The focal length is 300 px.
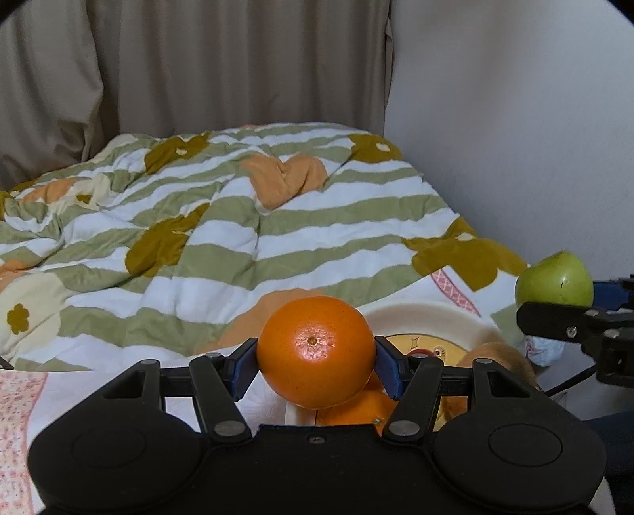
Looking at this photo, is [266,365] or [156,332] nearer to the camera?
[266,365]

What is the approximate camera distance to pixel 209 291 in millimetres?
452

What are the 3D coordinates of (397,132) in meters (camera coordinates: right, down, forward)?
(0.320, -0.576, 1.057)

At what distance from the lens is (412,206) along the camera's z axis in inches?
26.69

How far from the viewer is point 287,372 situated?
12.2 centimetres

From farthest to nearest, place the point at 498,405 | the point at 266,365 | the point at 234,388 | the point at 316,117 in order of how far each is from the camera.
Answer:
the point at 316,117 → the point at 266,365 → the point at 234,388 → the point at 498,405

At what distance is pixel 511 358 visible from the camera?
16.7 centimetres

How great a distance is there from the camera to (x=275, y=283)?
20.25 inches

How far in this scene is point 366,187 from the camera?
2.357ft

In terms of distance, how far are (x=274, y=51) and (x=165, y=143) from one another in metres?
0.542

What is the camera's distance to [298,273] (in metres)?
0.535

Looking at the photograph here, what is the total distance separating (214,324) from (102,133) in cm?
101.1

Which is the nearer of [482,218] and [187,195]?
[187,195]

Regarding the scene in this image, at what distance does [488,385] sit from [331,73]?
1.313 m

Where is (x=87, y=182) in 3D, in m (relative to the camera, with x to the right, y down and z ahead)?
(-0.706, -0.291, 0.670)

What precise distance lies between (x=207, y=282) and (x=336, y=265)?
0.724 feet

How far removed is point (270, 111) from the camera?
43.01 inches
